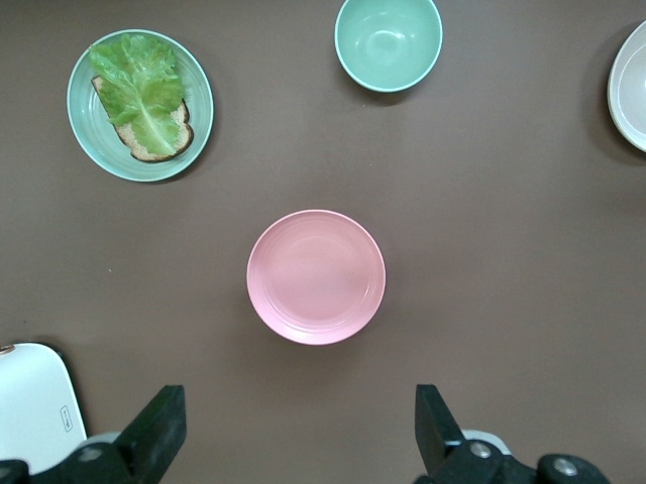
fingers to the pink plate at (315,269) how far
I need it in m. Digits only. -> 0.415
